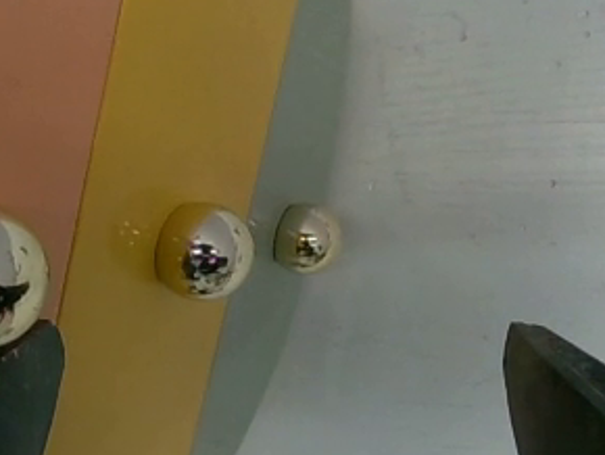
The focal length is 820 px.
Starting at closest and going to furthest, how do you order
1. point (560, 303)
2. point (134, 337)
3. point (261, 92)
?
point (134, 337)
point (261, 92)
point (560, 303)

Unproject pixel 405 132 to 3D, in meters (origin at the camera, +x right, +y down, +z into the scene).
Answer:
(0.039, -0.036, 0.312)

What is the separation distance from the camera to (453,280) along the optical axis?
0.308 metres

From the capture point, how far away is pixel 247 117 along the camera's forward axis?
21.1 cm

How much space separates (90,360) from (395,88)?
18.0 cm

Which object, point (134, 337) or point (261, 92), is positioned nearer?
point (134, 337)

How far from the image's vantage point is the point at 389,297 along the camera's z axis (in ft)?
1.036

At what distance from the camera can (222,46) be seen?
19.5cm

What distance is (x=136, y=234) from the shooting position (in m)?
0.178

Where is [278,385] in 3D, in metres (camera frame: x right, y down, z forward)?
(-0.010, 0.064, 0.331)

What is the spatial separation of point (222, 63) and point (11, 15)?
0.219 feet

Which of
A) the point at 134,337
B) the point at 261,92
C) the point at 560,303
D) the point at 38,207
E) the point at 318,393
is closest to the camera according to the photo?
the point at 38,207

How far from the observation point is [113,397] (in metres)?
0.186

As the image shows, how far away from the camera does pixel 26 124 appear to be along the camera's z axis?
0.142m

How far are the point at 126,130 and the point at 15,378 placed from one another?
0.193 feet

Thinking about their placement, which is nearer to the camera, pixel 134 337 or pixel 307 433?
pixel 134 337

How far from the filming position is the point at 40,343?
0.462 ft

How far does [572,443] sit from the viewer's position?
0.361 feet

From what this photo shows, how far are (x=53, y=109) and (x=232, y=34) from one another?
0.063 metres

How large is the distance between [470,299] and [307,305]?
6.4cm

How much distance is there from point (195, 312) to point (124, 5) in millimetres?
82

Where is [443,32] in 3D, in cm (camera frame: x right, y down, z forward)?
(5.2, -7.2, 30.6)

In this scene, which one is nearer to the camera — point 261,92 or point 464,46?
point 261,92
